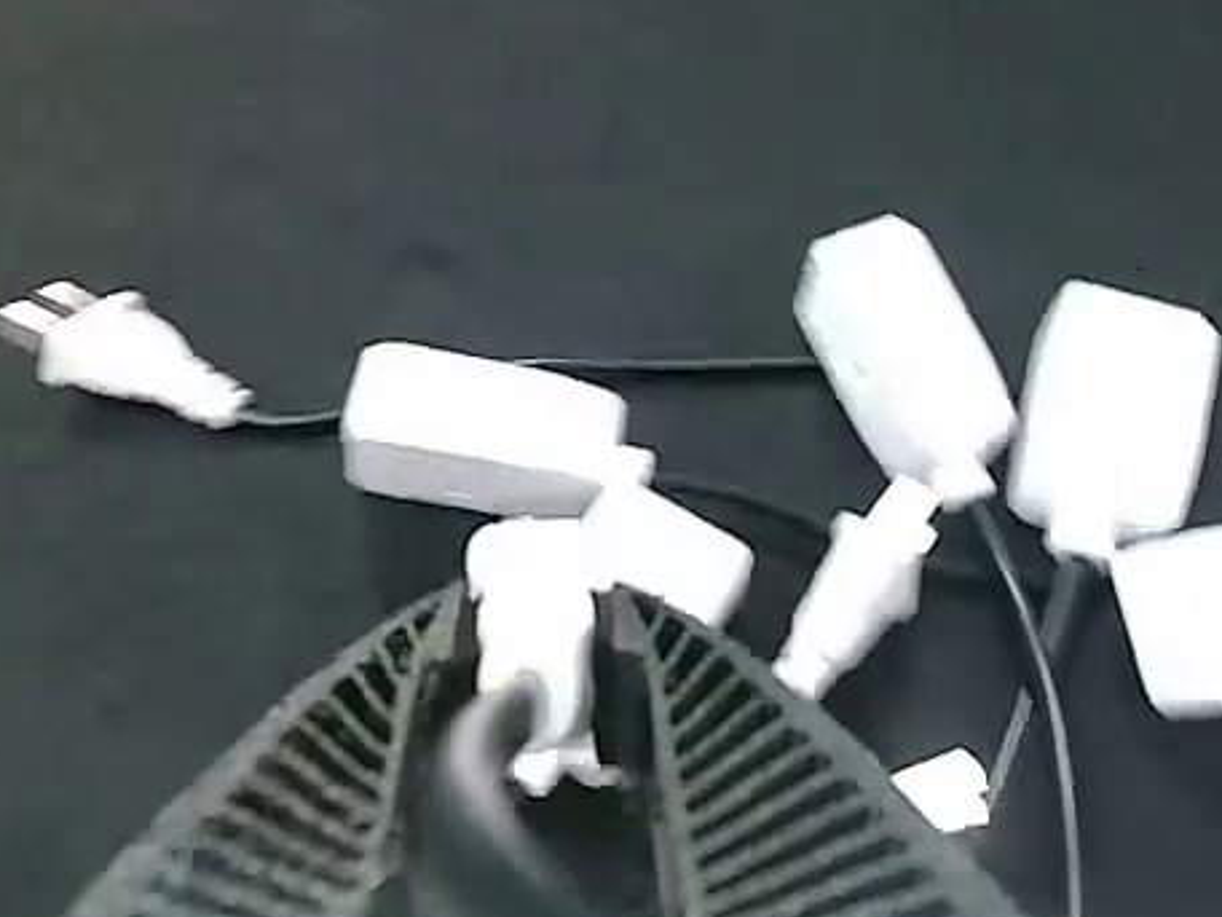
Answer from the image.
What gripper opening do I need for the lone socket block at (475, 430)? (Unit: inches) 1 inch
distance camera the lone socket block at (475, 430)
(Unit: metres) 0.22 metres
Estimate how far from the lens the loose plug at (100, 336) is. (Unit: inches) 10 inches
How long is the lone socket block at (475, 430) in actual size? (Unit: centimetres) 6 centimetres
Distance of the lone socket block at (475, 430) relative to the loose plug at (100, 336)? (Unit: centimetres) 9 centimetres
